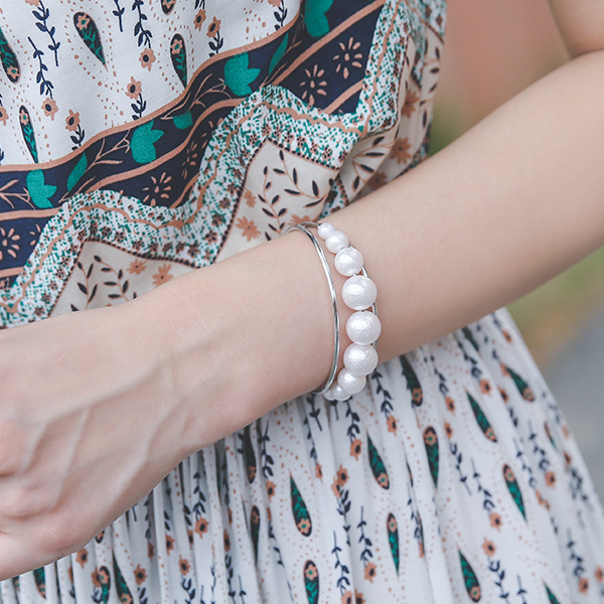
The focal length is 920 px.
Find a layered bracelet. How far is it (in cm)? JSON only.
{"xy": [356, 320], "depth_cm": 30.3}
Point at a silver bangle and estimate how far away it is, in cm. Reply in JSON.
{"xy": [333, 303], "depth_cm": 30.6}
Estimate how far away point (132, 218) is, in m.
0.319
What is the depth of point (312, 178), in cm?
32.7
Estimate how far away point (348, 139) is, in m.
0.322
